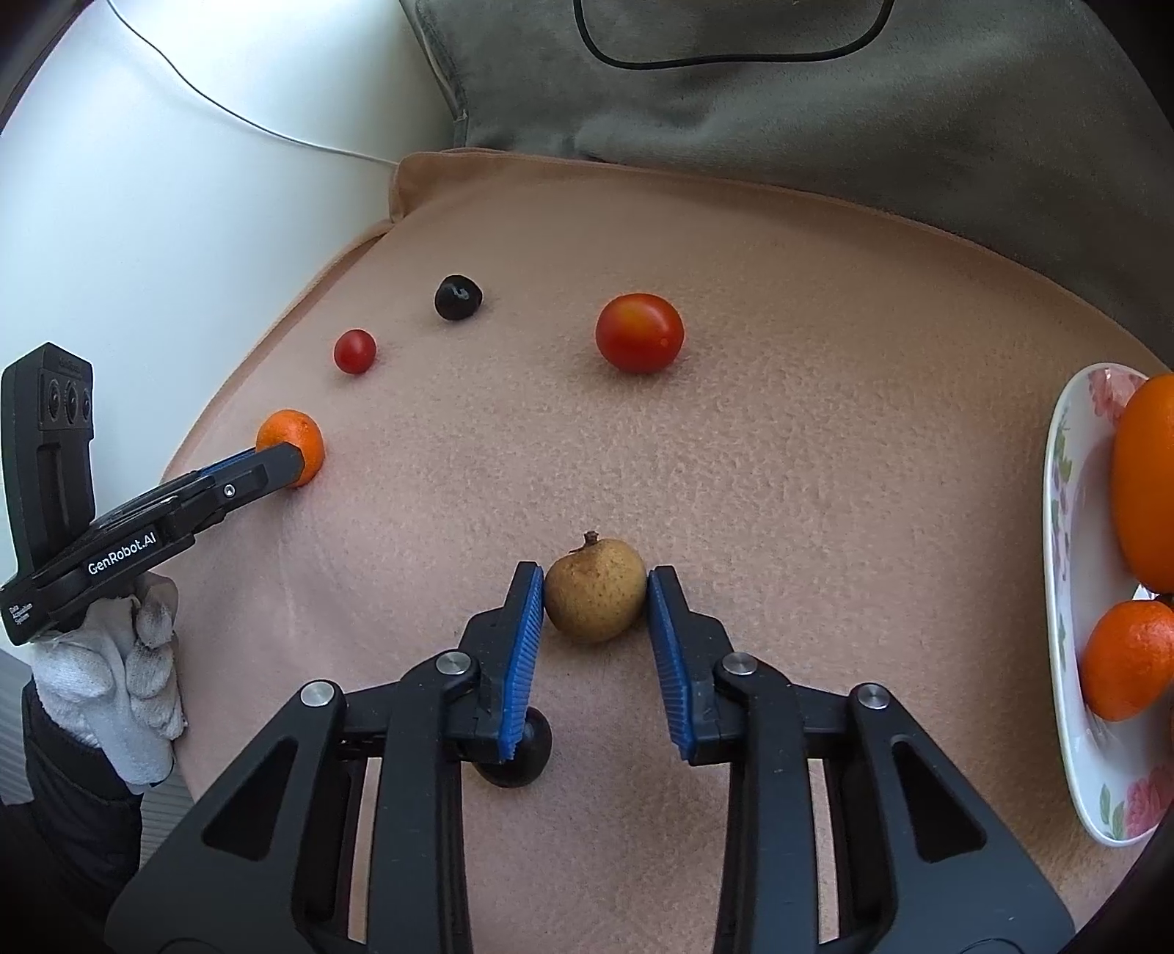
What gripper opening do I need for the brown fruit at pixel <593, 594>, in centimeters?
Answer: 2.9 centimeters
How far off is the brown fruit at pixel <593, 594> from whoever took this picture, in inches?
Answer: 4.3 inches
